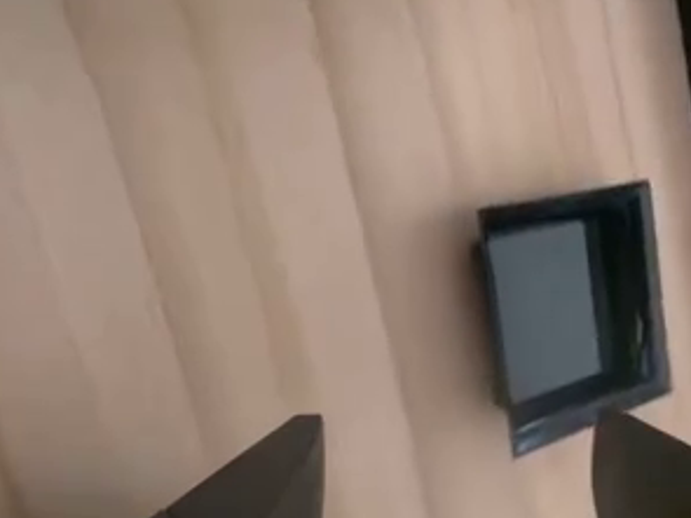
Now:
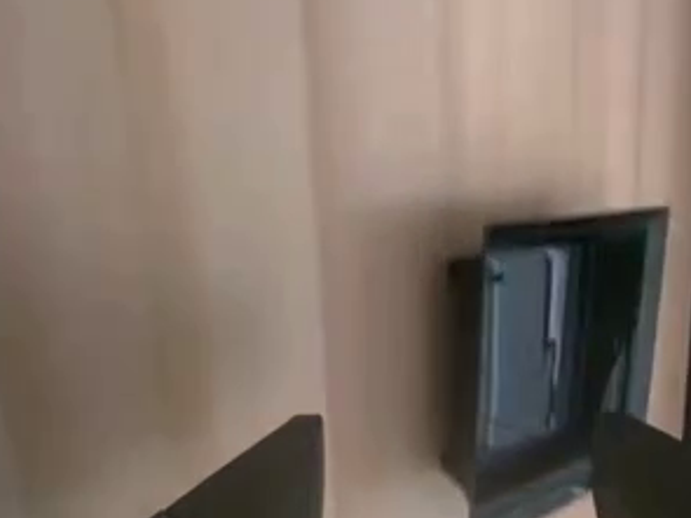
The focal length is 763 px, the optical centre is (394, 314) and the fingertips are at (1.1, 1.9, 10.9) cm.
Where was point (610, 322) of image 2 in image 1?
[623, 280]
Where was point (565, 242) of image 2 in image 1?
[561, 214]
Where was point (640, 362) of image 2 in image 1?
[655, 318]
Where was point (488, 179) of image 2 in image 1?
[492, 177]
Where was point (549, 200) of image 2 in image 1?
[550, 185]
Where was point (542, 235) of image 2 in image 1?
[542, 216]
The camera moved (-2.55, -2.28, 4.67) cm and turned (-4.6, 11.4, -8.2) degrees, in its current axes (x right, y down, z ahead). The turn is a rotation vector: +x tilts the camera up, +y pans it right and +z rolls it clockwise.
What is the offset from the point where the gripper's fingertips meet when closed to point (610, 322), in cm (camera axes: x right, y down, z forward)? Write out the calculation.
Same point in image 1: (623, 280)
Lens distortion: small
Corrected for the turn = (623, 280) rotated by (4.6, -11.4, 8.2) degrees = (473, 242)
Parallax in x = 473 - 610 = -137 px
Pixels from centre = 473 - 394 = 79 px
Depth = (focal length × move right - pixels from centre × move ahead) / parallax = (763 × (-2.55) - 79 × 4.67) / (-137) = (-1945.65 - 368.93) / (-137) = -2314.58 / (-137) = 16.9 cm
Right of the camera = (x - centre x) × depth / focal length = (610 - 394) × 16.9 / 763 = 4.8 cm
Down from the camera = (y - centre y) × depth / focal length = (322 - 314) × 16.9 / 763 = 0.2 cm
From the fingertips = (right, down, depth) - fingertips = (4.8, 0.2, 16.9) - (1.1, 1.9, 10.9) = (3.7, -1.7, 6.0) cm
Would the fingertips close on that exact spot? no
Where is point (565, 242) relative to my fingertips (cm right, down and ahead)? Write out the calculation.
Same point in image 1: (561, 214)
Lens distortion: small
Corrected for the turn = (561, 214) rotated by (4.6, -11.4, 8.2) degrees = (425, 168)
Parallax in x = 425 - 565 = -140 px
Pixels from centre = 425 - 394 = 31 px
Depth = (focal length × move right - pixels from centre × move ahead) / parallax = (763 × (-2.55) - 31 × 4.67) / (-140) = (-1945.65 - 144.77) / (-140) = -2090.42 / (-140) = 14.9 cm
Right of the camera = (x - centre x) × depth / focal length = (565 - 394) × 14.9 / 763 = 3.3 cm
Down from the camera = (y - centre y) × depth / focal length = (242 - 314) × 14.9 / 763 = -1.4 cm
From the fingertips = (right, down, depth) - fingertips = (3.3, -1.4, 14.9) - (1.1, 1.9, 10.9) = (2.2, -3.3, 4.0) cm
Would the fingertips close on that exact spot? no
